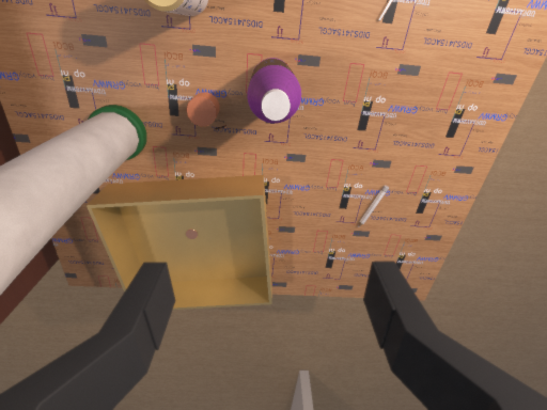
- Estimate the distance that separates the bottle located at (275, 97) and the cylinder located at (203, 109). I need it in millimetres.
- 180 millimetres
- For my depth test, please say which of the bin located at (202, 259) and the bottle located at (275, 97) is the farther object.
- the bin
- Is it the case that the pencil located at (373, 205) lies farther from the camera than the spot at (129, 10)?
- yes
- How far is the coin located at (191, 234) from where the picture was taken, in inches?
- 23.8 inches
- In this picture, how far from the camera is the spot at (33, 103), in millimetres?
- 472 millimetres
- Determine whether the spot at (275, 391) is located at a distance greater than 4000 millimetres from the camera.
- no
